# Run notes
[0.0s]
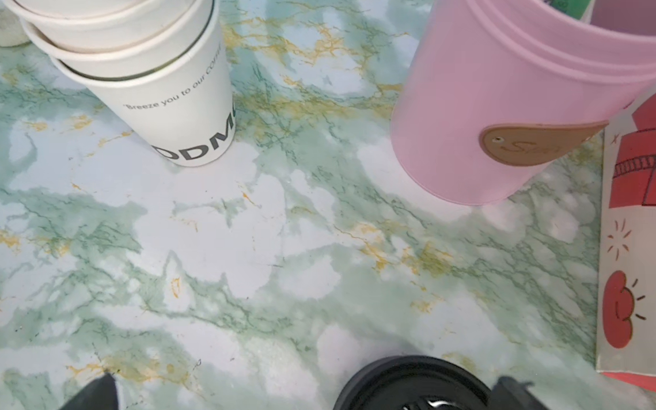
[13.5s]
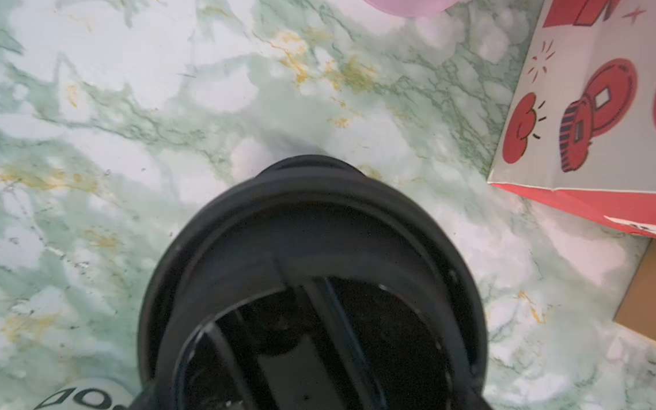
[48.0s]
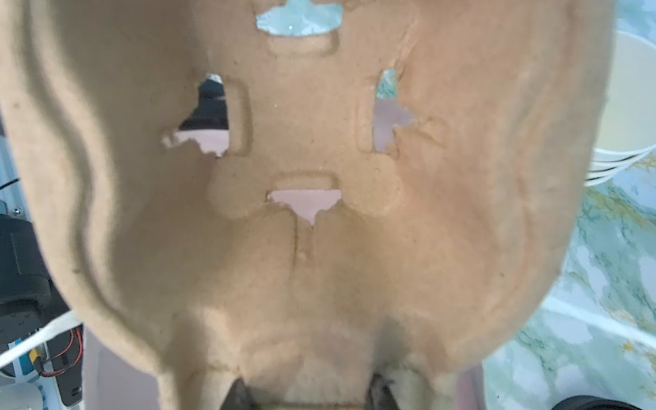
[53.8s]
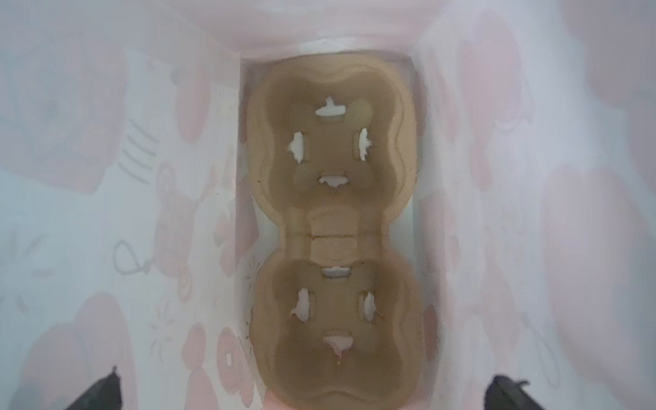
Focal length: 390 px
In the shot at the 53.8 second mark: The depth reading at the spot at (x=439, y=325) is 25 centimeters.
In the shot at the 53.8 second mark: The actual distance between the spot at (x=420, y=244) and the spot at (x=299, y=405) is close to 12 centimeters.
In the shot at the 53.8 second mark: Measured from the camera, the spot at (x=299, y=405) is 25 centimeters away.
